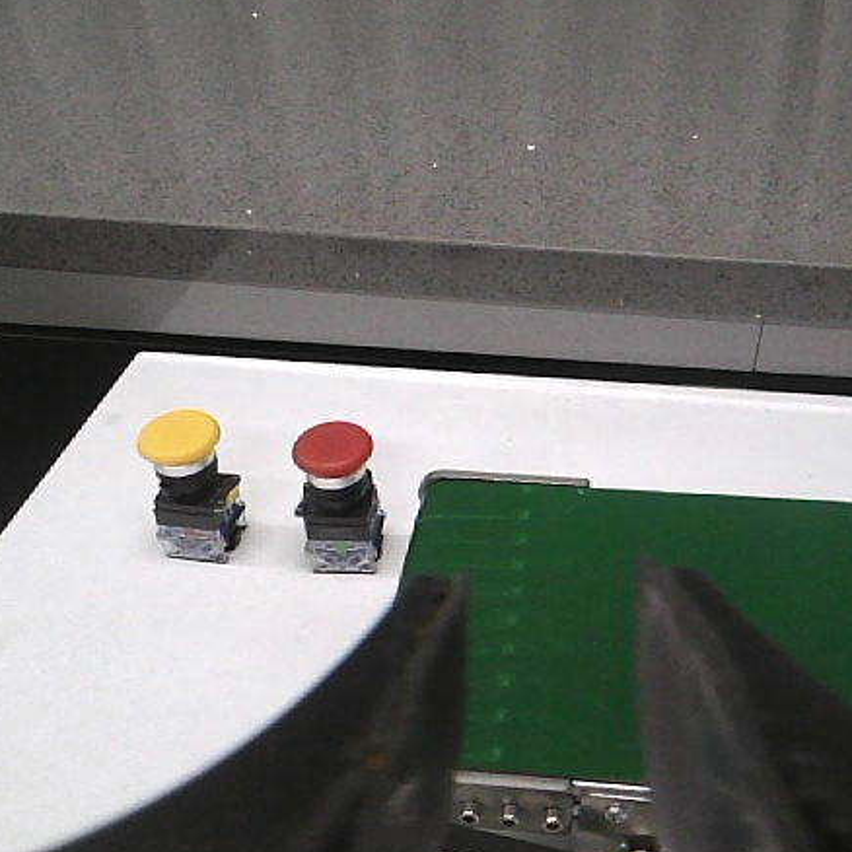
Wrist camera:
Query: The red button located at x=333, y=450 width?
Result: 3.7 centimetres
